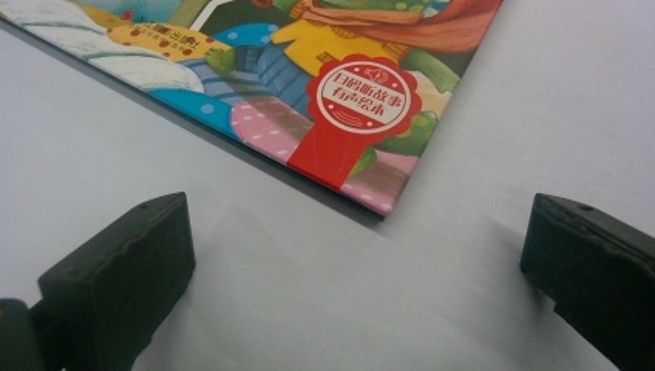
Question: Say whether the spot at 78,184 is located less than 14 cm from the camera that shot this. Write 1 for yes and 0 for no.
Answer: 1

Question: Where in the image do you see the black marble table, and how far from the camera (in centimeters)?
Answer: not in frame

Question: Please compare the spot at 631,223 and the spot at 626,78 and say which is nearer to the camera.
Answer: spot at 631,223

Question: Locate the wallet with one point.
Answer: not in frame

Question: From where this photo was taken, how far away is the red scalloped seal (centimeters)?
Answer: 11.1

